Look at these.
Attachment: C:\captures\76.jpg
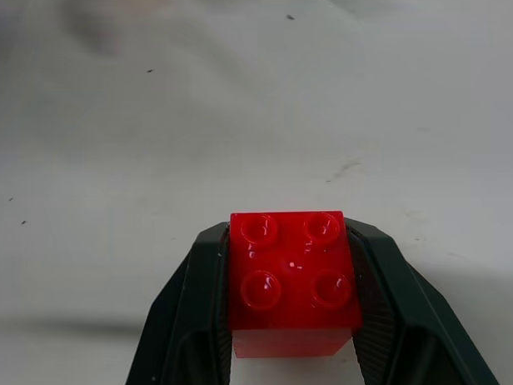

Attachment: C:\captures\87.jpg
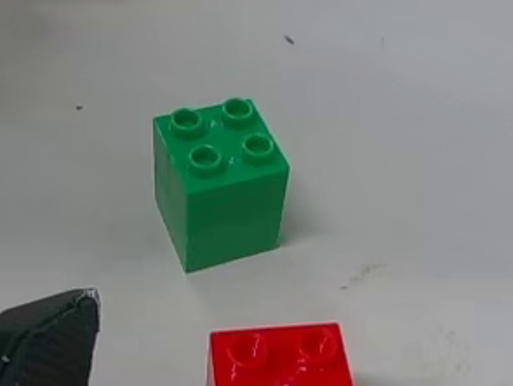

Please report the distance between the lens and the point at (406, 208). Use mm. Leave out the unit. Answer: 226
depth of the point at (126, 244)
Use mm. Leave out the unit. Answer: 206
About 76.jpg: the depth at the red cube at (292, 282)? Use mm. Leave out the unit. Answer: 78
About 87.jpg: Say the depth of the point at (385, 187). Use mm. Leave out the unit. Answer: 231
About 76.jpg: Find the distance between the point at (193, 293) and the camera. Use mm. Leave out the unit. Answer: 64
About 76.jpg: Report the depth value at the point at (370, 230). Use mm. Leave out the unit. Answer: 83
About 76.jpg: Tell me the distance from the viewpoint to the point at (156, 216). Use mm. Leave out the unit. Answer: 127
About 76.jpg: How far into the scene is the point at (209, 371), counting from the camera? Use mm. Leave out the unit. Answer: 63
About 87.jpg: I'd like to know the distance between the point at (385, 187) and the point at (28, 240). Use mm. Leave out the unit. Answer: 114
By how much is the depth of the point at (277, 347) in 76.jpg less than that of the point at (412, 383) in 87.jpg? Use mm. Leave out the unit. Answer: 93
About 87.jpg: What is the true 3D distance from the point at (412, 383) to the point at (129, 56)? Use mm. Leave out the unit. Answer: 157
